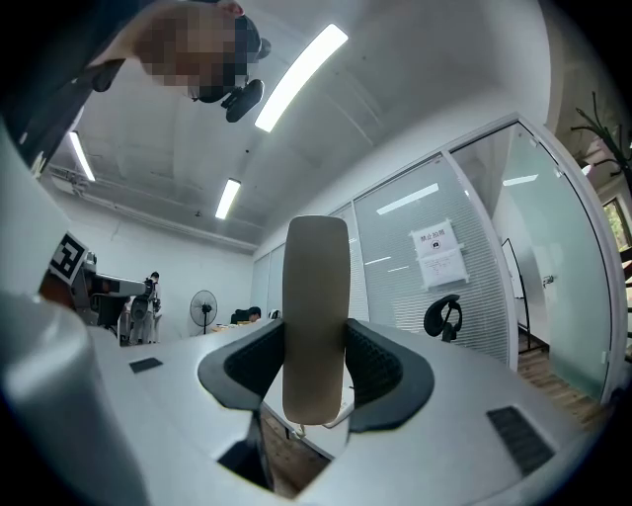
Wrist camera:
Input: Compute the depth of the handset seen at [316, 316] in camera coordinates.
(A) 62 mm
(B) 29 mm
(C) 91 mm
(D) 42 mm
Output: C
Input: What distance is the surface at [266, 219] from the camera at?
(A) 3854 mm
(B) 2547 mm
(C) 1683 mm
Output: A
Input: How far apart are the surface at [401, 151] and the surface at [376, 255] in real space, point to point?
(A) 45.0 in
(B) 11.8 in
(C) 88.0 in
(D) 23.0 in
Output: A
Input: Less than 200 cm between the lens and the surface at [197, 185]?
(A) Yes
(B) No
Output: B
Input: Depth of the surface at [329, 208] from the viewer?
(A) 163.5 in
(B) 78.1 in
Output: B
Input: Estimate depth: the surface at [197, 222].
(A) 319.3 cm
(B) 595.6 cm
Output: A
